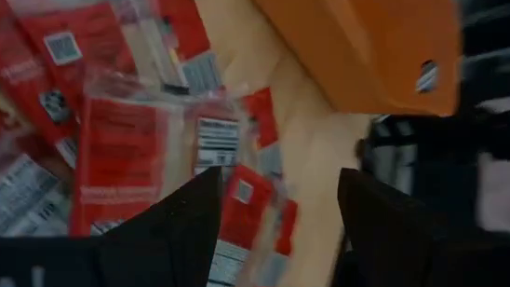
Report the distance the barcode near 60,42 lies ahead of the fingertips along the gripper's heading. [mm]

60 mm

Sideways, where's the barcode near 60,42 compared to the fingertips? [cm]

Left 11 cm

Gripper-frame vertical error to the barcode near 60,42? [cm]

Up 4 cm

